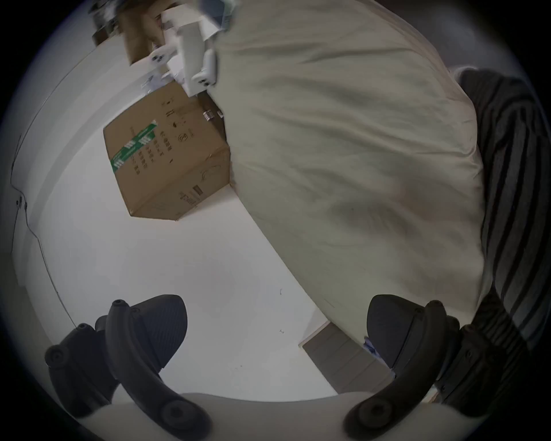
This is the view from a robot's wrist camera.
Along the camera's viewing axis, point column 251, row 363 is 747 mm out.
In this image, the depth of point column 252, row 363 is roughly 747 mm.
Straight-line distance, point column 251, row 363 to point column 252, row 363: 10 mm.
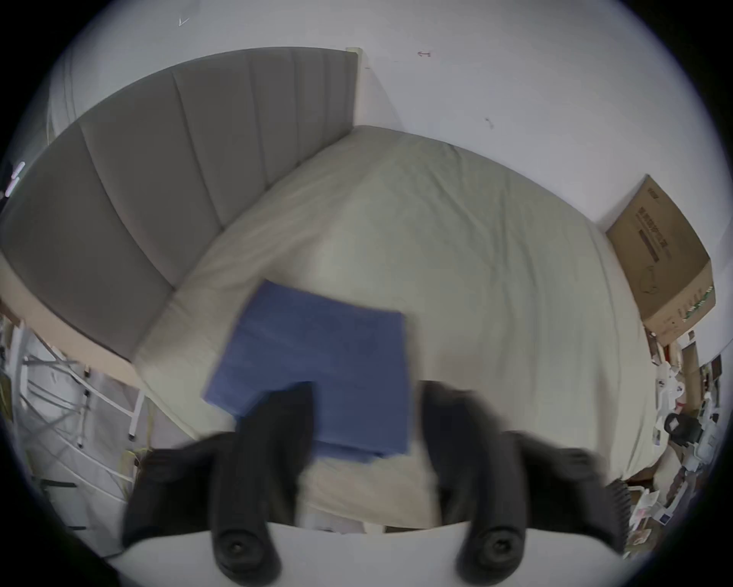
Along the camera's viewing axis, point column 182, row 308 is 274 mm out.
In this image, the depth of point column 526, row 139 is roughly 618 mm.
Straight-line distance, point column 530, row 245 to point column 529, row 343: 289 mm.
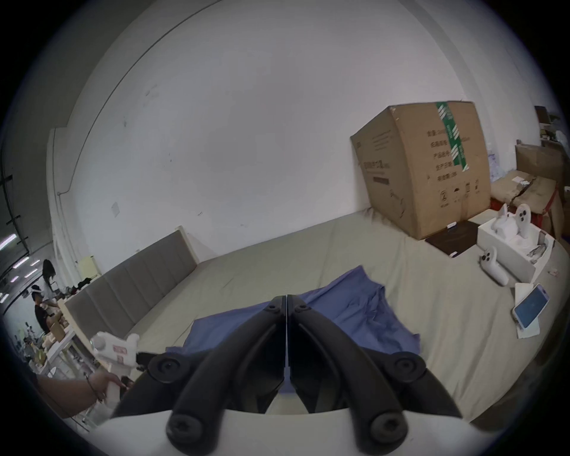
Along the camera's viewing axis, point column 201, row 242 is 1373 mm out.
In this image, the depth of point column 404, row 132 is roughly 411 mm.
Straight-line distance, point column 316, row 304 to point column 231, row 280: 524 mm.
